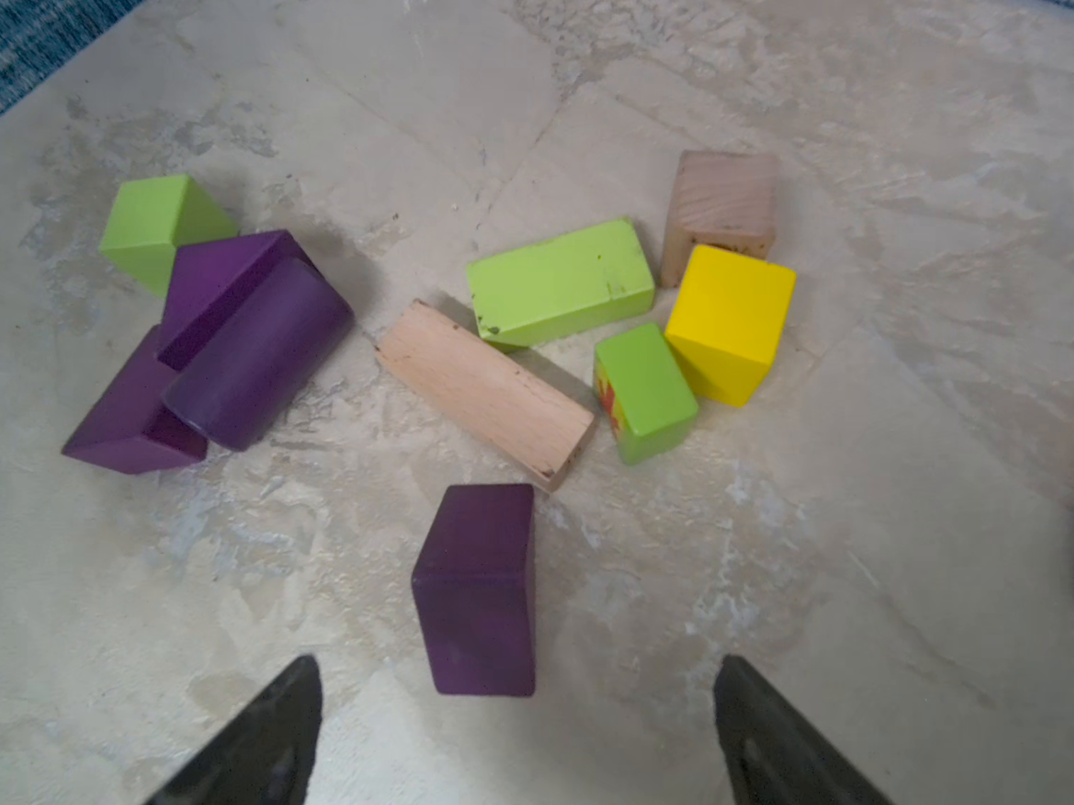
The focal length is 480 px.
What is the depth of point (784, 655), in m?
0.133
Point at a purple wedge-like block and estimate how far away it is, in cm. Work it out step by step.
Pixel: (472, 571)
Edge pixels: (413, 591), (533, 590)
Size in pixels = √((533 - 413)² + (591 - 590)²) = 120 px
Real size ≈ 3.1 cm
Depth = focal length × real size / size in pixels = 480 × 3.1 / 120 = 12.4 cm
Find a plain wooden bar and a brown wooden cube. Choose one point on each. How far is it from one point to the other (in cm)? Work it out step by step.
Plain wooden bar: at (491, 397), depth ≈ 15.2 cm
Brown wooden cube: at (723, 184), depth ≈ 14.8 cm
Difference across the image ≈ 9.4 cm
Depth difference = 15.2 - 14.8 = 0.4 cm
Straight-line distance = √(difference across the image² + depth difference²) = √(9.4² + 0.4²) = 9.4 cm
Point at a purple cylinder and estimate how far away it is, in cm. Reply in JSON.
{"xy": [264, 352], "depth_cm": 15.5}
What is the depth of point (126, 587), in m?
0.161
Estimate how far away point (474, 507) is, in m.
0.146
